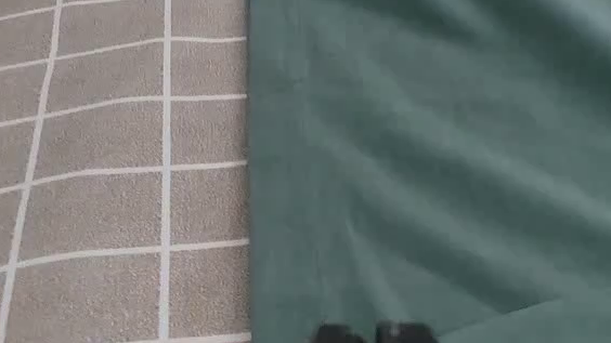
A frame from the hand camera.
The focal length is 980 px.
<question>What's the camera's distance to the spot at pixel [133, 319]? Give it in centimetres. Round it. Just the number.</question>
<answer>30</answer>
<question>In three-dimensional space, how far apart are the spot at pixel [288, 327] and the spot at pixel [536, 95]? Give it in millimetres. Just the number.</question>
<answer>137</answer>
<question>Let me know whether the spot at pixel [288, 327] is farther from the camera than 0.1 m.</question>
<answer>yes</answer>
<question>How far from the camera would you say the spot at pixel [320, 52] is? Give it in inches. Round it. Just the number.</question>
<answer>16</answer>
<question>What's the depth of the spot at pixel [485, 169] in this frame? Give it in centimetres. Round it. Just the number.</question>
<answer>33</answer>
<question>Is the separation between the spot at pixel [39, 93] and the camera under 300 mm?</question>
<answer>no</answer>
